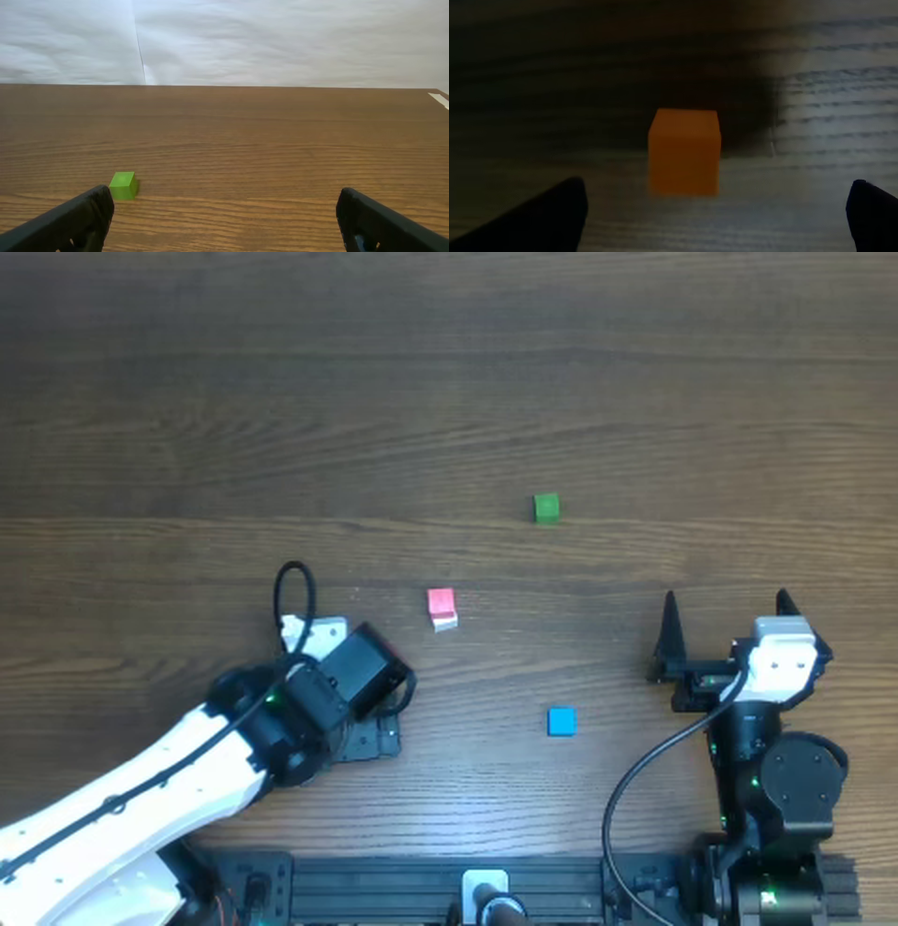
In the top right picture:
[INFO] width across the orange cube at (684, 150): 1 inch
